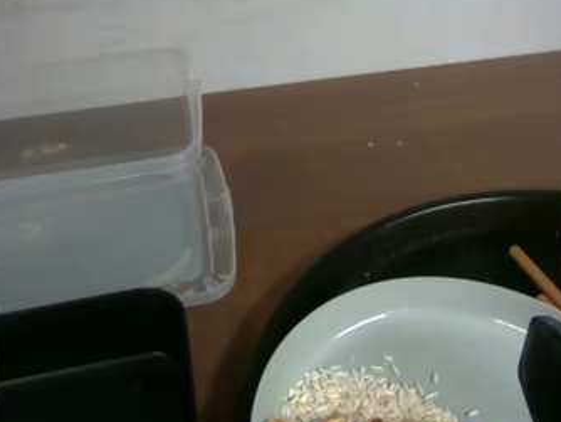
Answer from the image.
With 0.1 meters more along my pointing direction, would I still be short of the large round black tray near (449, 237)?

yes

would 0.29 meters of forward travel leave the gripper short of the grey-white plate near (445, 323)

no

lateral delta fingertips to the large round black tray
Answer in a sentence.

With respect to the gripper tips, the lateral displacement of the large round black tray is 0.125 meters right.

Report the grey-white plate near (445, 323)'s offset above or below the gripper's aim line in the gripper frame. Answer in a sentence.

The up/down offset of the grey-white plate near (445, 323) from the tool axis, in the tool frame, is 0.141 meters down.

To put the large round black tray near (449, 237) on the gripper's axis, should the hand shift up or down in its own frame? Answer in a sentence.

To aim directly at the large round black tray near (449, 237), the end effector must shift, in its own frame, down.

